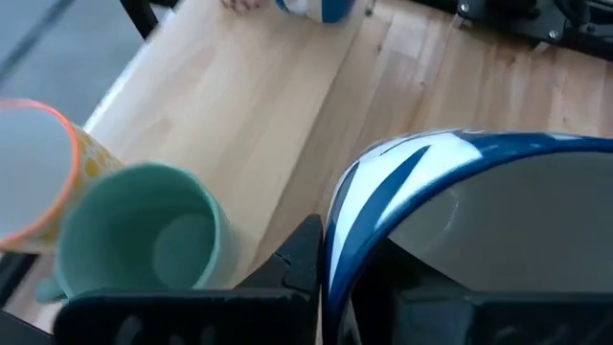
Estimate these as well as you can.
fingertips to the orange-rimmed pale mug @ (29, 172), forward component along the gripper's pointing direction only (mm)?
approximately 61 mm
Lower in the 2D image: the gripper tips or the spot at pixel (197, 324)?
the spot at pixel (197, 324)
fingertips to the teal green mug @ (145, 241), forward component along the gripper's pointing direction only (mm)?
approximately 113 mm
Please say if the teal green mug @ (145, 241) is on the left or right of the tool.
left
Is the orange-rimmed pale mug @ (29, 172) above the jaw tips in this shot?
yes
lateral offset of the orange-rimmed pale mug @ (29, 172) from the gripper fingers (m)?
left by 0.163 m
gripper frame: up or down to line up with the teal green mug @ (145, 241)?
down
